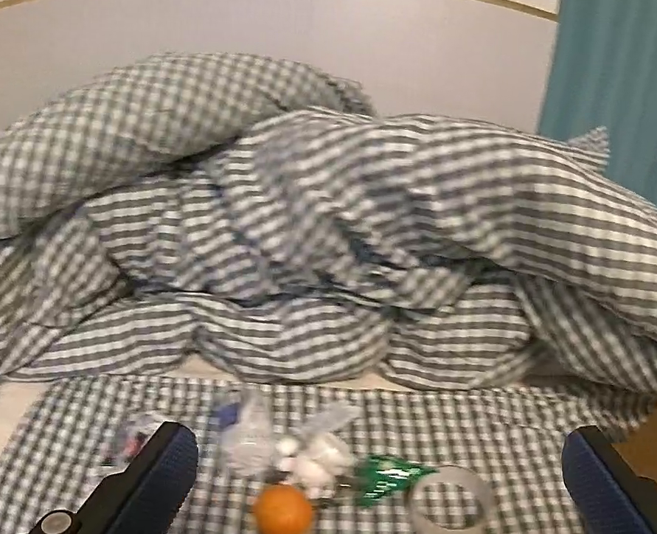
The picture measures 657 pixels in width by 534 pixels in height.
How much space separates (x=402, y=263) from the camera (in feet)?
1.66

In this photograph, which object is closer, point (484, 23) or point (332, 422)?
point (332, 422)

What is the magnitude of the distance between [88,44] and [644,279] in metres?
1.47

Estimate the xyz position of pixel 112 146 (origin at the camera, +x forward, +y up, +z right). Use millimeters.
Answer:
(439, 131, -233)

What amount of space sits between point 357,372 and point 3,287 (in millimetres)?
456

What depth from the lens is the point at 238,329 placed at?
0.55m

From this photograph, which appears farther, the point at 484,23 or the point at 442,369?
the point at 484,23

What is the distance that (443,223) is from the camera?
0.45 metres

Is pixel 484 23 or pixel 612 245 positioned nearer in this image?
pixel 612 245

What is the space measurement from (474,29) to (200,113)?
100.2 centimetres

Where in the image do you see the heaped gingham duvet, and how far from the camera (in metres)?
[323,237], 0.466 metres

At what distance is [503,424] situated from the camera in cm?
49.6

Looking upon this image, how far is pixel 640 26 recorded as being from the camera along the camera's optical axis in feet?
3.72

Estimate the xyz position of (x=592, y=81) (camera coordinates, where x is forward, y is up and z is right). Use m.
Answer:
(1.246, 0.642, 0.856)

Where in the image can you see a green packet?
(389,477)

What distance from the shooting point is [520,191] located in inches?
16.60

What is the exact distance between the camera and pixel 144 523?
80 mm

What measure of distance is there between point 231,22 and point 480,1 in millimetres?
707

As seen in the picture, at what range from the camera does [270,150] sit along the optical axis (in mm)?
519
